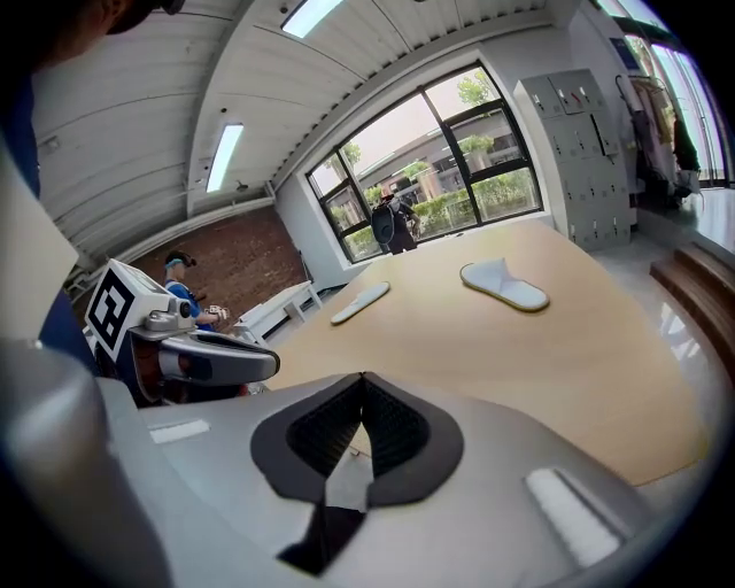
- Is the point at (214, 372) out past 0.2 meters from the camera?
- No
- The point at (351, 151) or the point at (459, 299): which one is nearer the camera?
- The point at (459, 299)
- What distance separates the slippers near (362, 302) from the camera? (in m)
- 0.60 meters
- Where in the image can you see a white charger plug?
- No white charger plug visible
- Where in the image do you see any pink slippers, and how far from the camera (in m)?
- Not in the image
